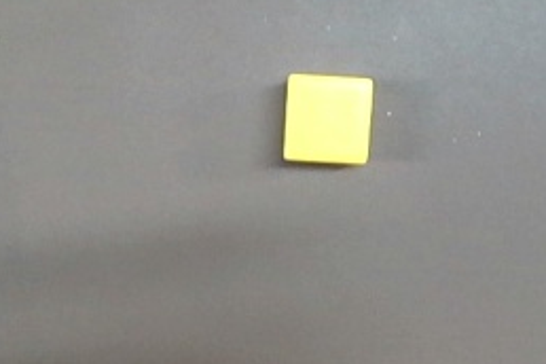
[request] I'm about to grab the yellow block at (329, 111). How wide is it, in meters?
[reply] I'd estimate 0.051 meters.
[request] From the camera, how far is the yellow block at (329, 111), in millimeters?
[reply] Roughly 498 millimeters from the viewpoint.
